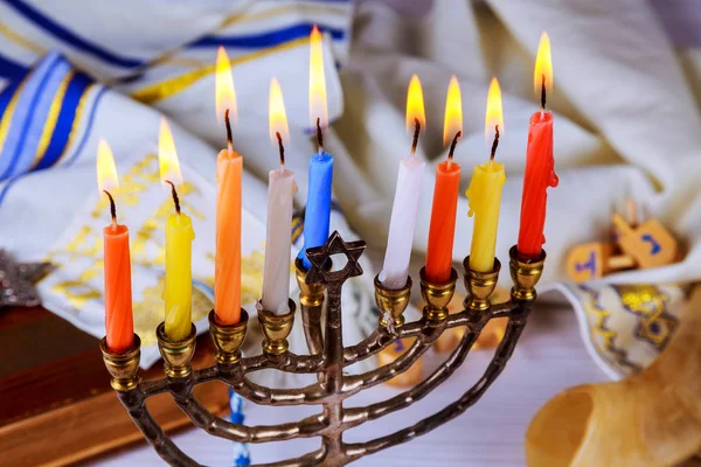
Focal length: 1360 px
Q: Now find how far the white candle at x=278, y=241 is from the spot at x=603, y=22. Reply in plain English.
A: As the crow flies, the spot at x=603, y=22 to the white candle at x=278, y=241 is 0.456m.
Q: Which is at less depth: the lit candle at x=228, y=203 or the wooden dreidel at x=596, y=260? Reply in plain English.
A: Depth-wise, of the lit candle at x=228, y=203 and the wooden dreidel at x=596, y=260, the nearer is the lit candle.
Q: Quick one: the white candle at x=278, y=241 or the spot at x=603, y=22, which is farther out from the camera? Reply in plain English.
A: Between the spot at x=603, y=22 and the white candle at x=278, y=241, the object deeper in the scene is the spot at x=603, y=22.
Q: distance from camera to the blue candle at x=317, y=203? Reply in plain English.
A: The camera sees the blue candle at x=317, y=203 at a depth of 0.511m.
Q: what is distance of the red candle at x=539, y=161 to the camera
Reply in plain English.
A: In camera coordinates, the red candle at x=539, y=161 has a depth of 0.516m.
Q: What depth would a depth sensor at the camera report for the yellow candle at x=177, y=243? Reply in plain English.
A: The yellow candle at x=177, y=243 appears at a camera distance of 0.474m.
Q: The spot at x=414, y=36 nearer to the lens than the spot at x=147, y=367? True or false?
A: false
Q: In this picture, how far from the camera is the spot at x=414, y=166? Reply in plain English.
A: The spot at x=414, y=166 is at a depth of 0.495m.
